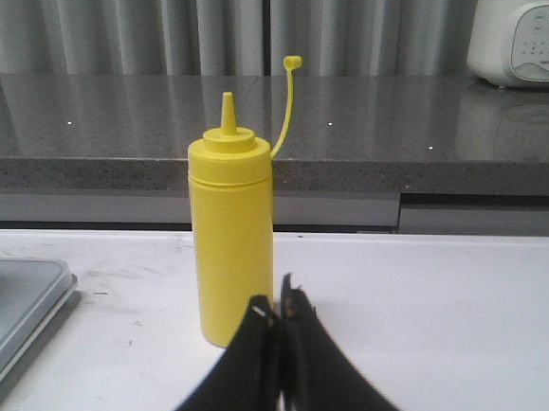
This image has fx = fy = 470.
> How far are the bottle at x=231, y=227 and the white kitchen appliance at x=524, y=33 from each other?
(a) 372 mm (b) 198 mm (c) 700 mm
(c)
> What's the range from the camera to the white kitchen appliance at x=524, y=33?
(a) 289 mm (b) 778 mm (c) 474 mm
(b)
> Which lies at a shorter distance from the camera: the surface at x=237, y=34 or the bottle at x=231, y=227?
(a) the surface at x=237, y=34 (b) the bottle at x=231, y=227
(b)
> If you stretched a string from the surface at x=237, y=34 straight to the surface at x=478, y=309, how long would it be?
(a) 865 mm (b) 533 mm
(a)
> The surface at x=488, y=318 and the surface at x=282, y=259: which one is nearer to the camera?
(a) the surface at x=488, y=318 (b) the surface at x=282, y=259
(a)
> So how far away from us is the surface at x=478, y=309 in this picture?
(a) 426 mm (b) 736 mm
(a)
